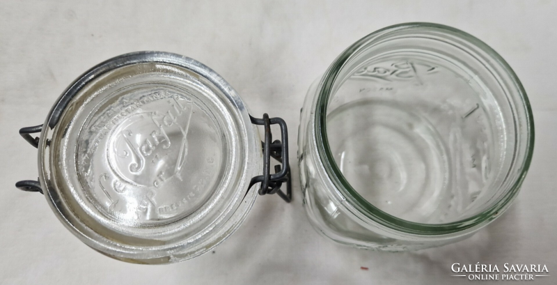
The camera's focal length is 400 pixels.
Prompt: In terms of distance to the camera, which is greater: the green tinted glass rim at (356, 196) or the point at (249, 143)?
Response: the point at (249, 143)

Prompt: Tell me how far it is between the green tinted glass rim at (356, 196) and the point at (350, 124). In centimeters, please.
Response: 8.7cm

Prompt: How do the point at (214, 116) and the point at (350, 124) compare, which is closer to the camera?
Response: the point at (214, 116)

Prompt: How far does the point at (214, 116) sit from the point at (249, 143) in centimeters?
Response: 2.7cm

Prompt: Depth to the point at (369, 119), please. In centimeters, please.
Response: 24.5cm

